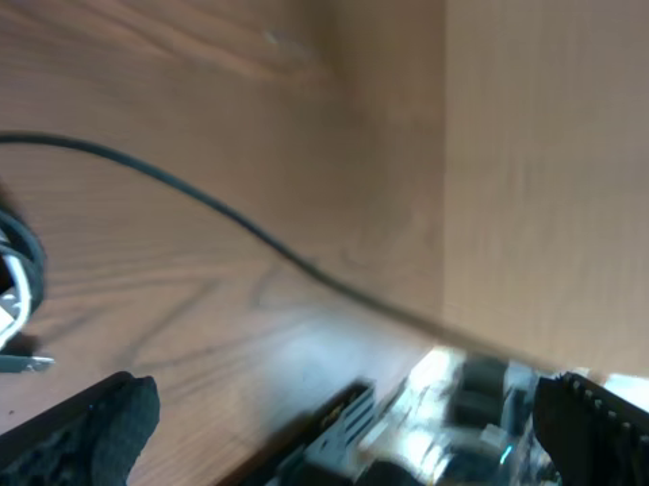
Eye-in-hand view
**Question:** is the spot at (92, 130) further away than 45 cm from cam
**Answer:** no

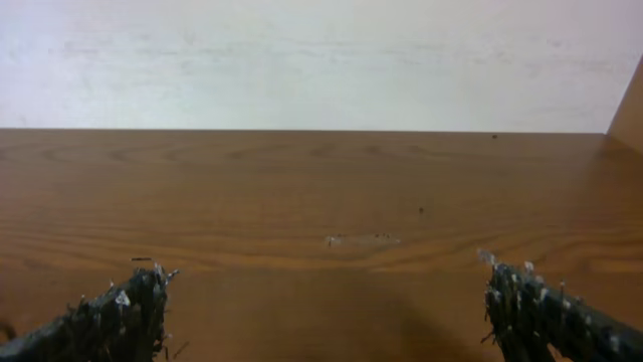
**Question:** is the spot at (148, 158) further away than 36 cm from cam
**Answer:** yes

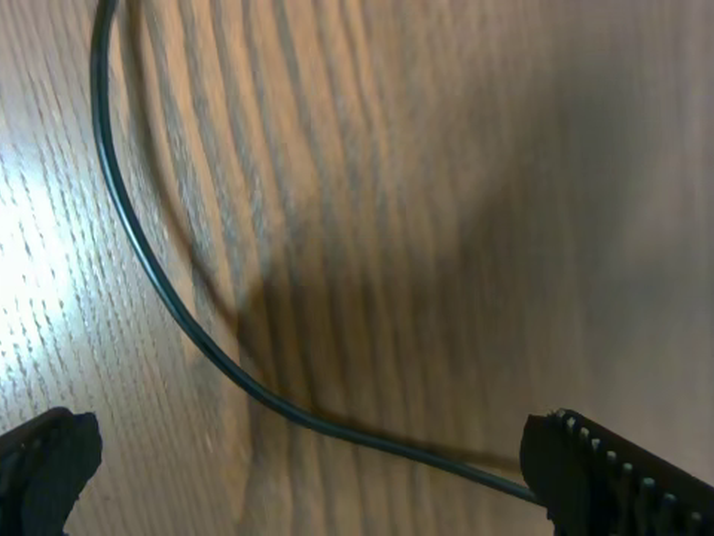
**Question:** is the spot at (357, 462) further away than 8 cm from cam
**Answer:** yes

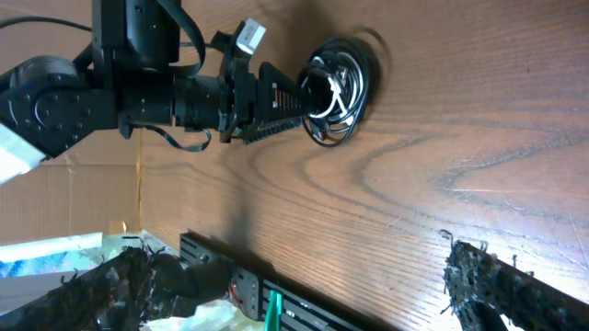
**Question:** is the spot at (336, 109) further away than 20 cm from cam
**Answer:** yes

